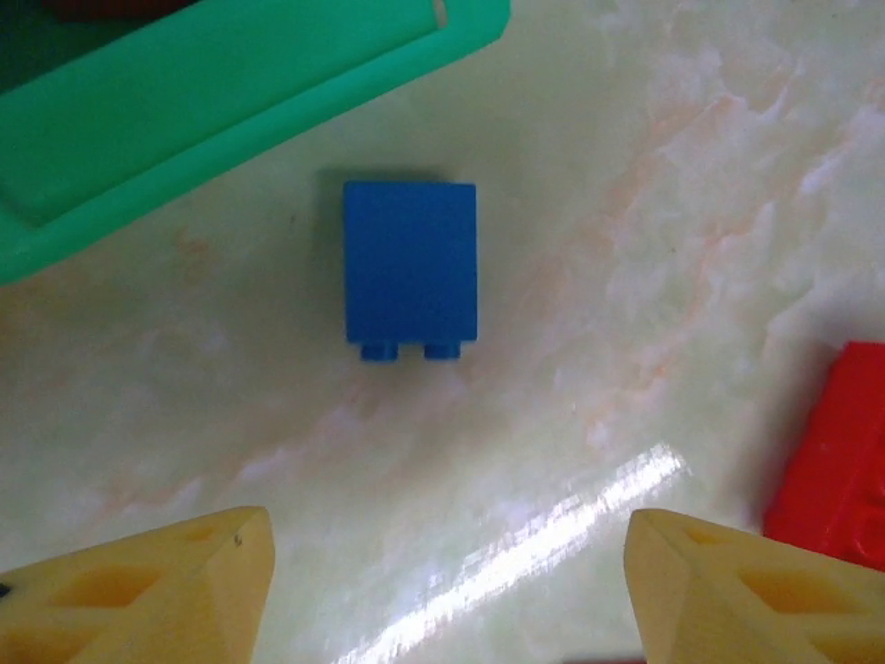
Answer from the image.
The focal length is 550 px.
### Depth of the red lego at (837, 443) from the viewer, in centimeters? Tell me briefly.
It's roughly 14.4 cm from the lens.

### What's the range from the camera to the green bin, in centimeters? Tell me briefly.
Depth: 10.3 cm.

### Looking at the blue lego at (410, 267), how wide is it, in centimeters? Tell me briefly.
Probably around 3.2 cm.

